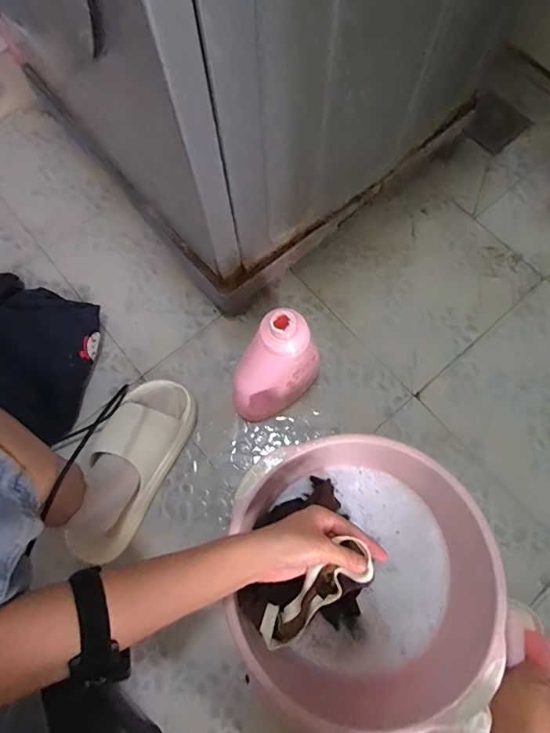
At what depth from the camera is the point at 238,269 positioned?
0.645 meters

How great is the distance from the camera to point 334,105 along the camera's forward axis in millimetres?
477

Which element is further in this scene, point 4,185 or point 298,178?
point 4,185

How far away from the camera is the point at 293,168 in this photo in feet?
1.742

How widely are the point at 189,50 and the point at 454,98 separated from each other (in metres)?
0.506

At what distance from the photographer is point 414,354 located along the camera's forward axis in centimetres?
71.0

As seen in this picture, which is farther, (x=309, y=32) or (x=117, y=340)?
(x=117, y=340)

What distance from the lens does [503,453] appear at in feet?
2.159

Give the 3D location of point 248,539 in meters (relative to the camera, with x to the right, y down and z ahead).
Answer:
(-0.025, 0.164, 0.427)

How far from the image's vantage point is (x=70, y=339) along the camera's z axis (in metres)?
0.700

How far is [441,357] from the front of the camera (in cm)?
70.8

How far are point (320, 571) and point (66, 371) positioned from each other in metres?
0.478

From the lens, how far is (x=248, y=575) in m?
0.421

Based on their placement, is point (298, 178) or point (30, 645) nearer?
point (30, 645)

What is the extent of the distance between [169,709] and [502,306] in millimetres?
760

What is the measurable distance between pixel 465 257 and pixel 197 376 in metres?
0.490

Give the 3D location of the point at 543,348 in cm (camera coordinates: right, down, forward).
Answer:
(43.1, -2.8, 72.4)

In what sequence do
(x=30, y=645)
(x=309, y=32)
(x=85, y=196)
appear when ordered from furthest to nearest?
(x=85, y=196) > (x=309, y=32) > (x=30, y=645)

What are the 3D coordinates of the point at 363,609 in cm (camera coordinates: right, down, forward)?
(11.5, 31.8, 58.9)

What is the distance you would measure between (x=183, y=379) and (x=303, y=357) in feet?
0.811

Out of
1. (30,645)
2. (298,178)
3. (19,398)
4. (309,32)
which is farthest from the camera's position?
(19,398)

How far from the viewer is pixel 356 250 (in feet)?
2.522

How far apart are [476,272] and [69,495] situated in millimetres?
684
